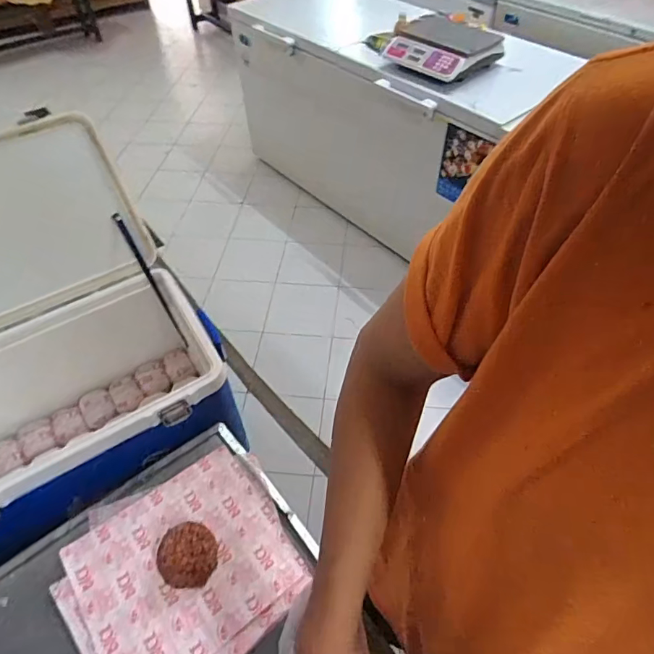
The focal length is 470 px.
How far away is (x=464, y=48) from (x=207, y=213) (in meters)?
1.481

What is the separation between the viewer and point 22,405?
43.00 inches

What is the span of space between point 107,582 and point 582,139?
2.578ft

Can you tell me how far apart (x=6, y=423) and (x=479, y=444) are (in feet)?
3.709

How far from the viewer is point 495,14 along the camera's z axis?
2.187 metres

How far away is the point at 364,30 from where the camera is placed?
228.7cm

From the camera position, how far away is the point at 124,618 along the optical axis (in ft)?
2.176

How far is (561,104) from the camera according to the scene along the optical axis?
0.676 ft

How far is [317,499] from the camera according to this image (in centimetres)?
154.3

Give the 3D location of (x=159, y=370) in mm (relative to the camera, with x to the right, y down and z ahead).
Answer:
(-364, 94, 1042)

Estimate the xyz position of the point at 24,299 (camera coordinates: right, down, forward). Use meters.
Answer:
(-0.703, -0.067, 1.116)

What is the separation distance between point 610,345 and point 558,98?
0.117 metres

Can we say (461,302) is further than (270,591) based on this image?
No

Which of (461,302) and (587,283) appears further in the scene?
(461,302)

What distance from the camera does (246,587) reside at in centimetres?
68.3

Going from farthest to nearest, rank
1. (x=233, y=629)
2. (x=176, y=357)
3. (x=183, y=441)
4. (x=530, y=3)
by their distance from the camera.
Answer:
(x=530, y=3), (x=176, y=357), (x=183, y=441), (x=233, y=629)

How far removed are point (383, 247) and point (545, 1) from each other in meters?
1.395

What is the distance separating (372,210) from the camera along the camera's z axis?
2456mm

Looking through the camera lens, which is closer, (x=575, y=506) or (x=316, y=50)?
(x=575, y=506)

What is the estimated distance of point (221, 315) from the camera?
2035 mm

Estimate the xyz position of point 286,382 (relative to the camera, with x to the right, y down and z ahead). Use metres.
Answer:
(-0.149, 0.205, 1.778)

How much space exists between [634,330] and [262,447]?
1564 millimetres

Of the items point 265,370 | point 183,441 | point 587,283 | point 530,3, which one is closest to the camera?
point 587,283
